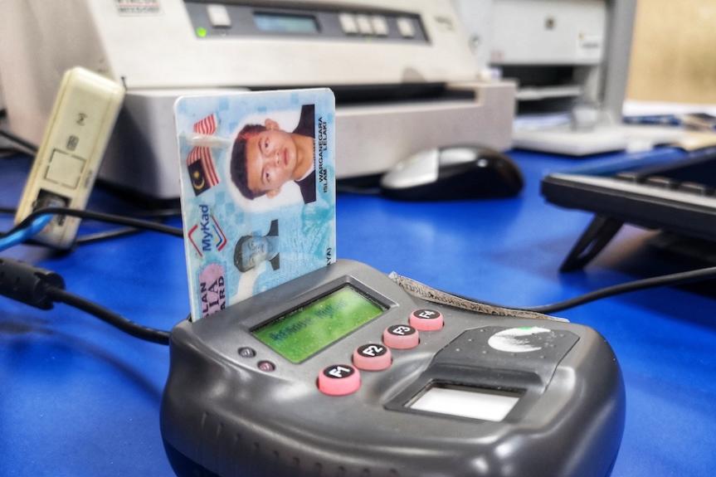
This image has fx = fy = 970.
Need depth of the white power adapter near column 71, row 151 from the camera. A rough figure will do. Approximately 53 centimetres
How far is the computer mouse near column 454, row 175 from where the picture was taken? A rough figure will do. Approximately 67 centimetres
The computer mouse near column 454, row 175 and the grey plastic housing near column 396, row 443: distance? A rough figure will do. Approximately 41 centimetres
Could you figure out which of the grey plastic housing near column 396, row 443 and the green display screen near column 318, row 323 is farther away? The green display screen
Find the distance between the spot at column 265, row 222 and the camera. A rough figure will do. Approximately 34 centimetres
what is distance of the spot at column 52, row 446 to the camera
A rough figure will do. Approximately 34 centimetres
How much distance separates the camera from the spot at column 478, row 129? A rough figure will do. Approximately 76 centimetres
